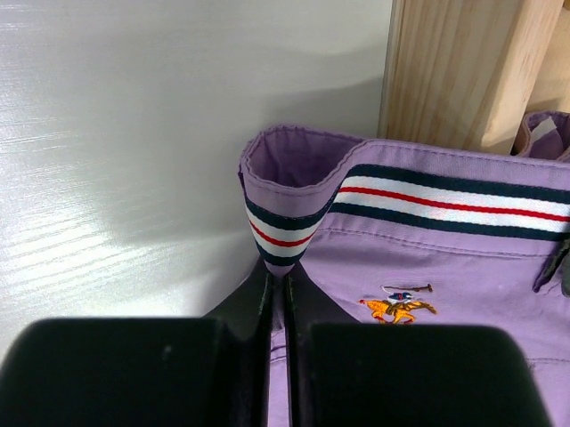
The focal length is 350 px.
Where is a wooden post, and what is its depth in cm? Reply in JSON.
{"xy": [464, 62], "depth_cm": 11.4}
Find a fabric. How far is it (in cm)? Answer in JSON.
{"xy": [383, 218], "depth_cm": 13.9}
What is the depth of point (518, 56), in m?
0.102
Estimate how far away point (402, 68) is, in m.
0.140
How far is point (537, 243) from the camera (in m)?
0.142
